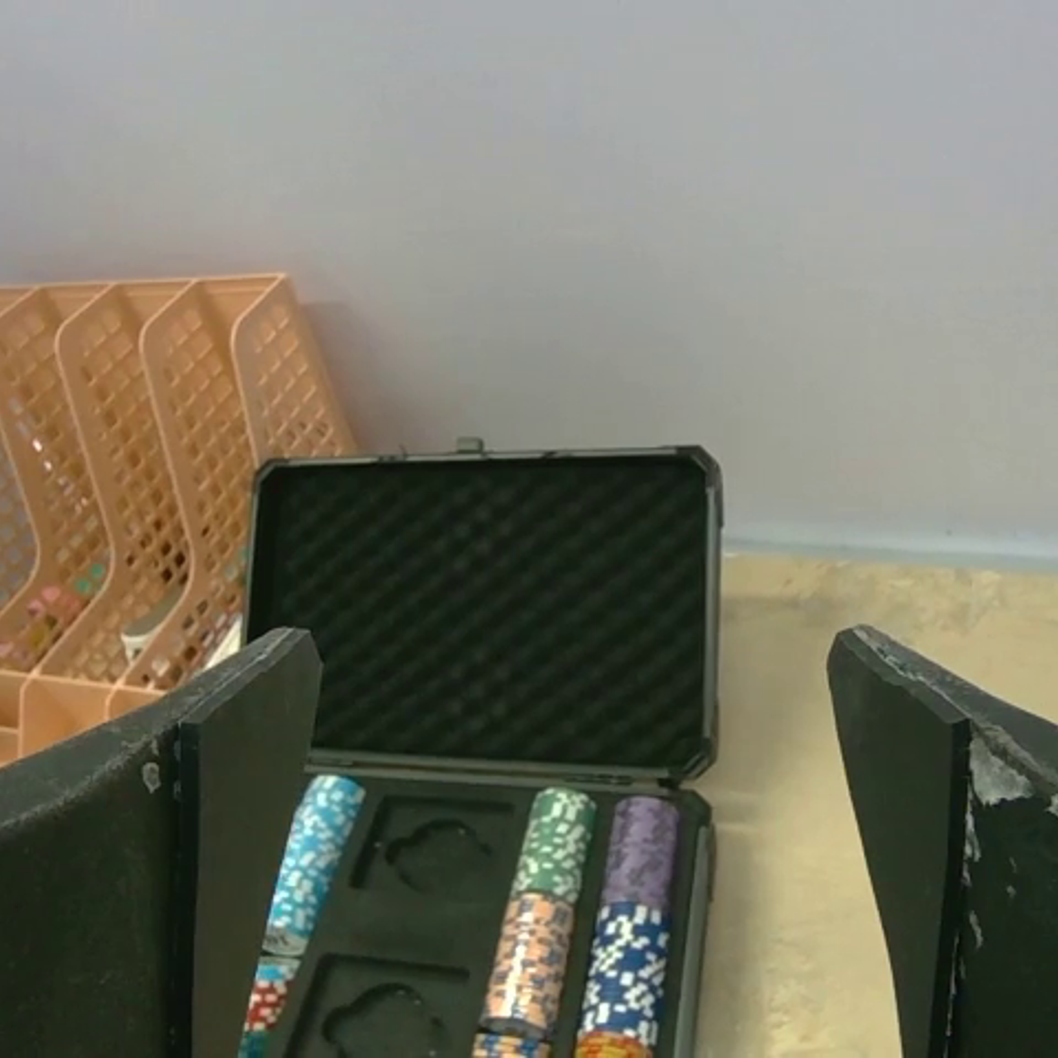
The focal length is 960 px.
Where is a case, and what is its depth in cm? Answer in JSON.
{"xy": [497, 583], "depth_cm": 65.3}
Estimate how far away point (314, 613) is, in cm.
67.9
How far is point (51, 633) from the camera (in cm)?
82.5
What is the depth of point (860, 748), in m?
0.13
